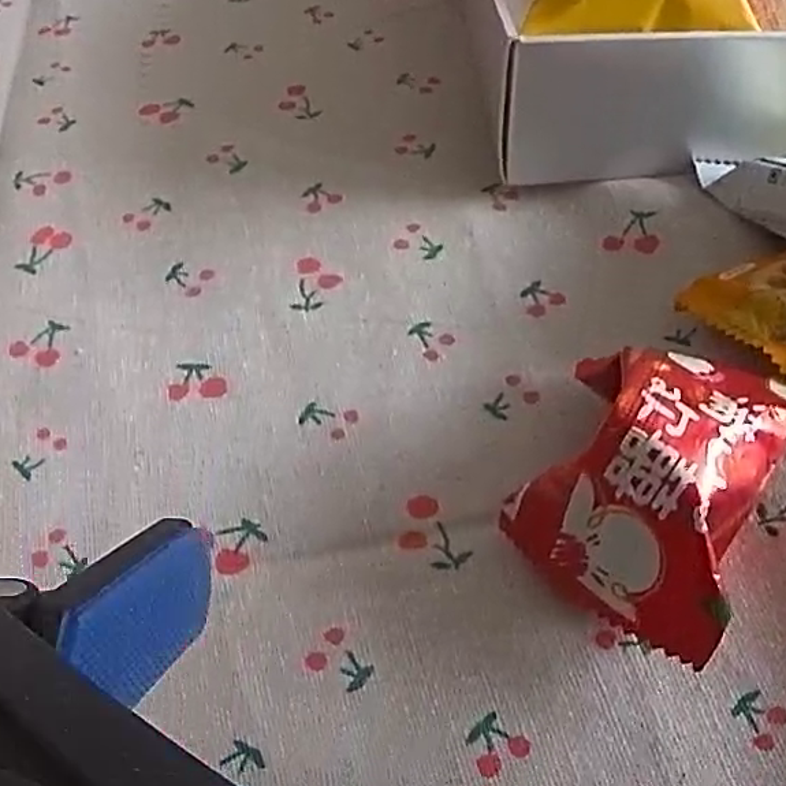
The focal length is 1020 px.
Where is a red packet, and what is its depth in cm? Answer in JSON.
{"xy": [633, 525], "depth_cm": 17.7}
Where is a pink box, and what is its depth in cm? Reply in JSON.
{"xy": [580, 105], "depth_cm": 25.2}
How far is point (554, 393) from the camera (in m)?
0.227
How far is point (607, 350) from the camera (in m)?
0.236
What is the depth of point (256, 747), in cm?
16.5
